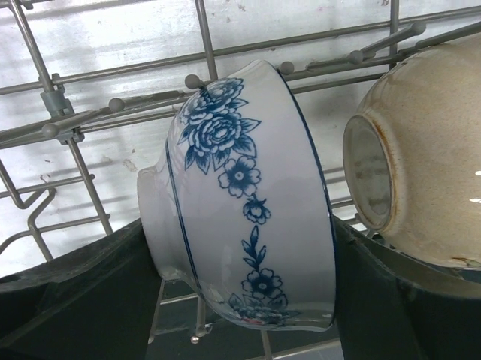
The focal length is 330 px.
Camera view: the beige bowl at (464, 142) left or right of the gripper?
right
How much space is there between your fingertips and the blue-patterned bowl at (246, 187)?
approx. 5.6 centimetres
